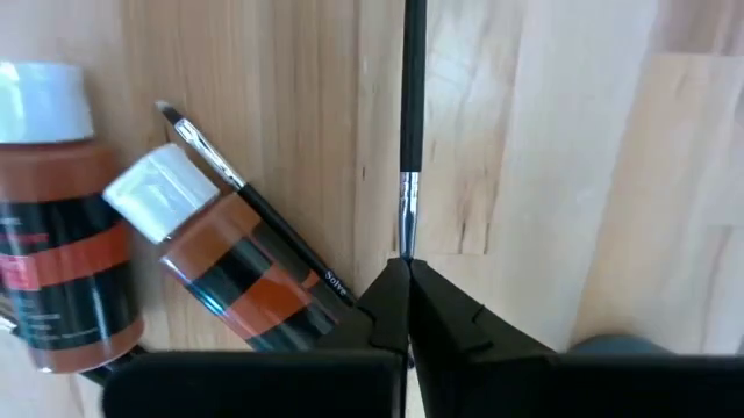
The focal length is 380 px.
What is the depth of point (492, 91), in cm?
13.1
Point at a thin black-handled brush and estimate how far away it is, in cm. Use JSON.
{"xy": [414, 29], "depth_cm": 11.9}
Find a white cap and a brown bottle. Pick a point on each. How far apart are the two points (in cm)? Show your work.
White cap: pixel (161, 191), depth ≈ 11.3 cm
Brown bottle: pixel (63, 230), depth ≈ 11.3 cm
Gap across the image ≈ 3.2 cm
Depth gap = 11.3 - 11.3 = 0.0 cm
Distance = √(gap across the image² + depth gap²) = √(3.2² + 0.0²) = 3.2 cm
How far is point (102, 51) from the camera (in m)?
0.124
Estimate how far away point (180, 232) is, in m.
0.115
